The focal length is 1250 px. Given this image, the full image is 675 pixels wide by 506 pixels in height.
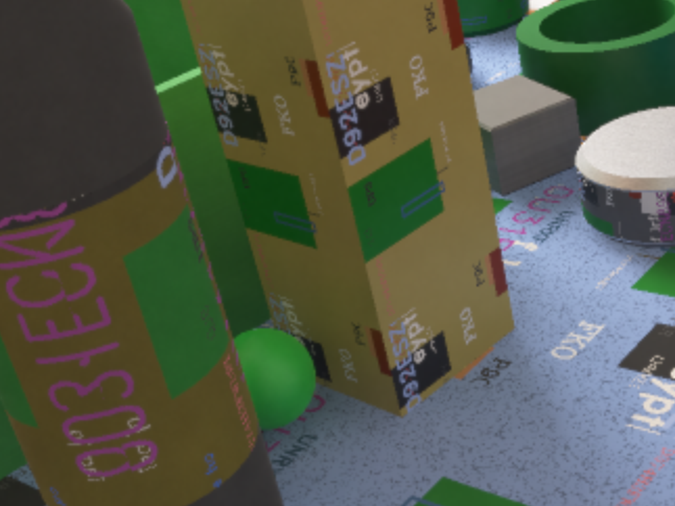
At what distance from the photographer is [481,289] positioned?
0.501 metres

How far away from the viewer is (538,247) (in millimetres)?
580

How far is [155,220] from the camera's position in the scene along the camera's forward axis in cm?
36.9

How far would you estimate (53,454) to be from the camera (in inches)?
15.42

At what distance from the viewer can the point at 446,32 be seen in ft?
1.499

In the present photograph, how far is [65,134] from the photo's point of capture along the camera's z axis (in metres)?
0.343

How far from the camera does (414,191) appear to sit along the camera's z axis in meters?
0.463
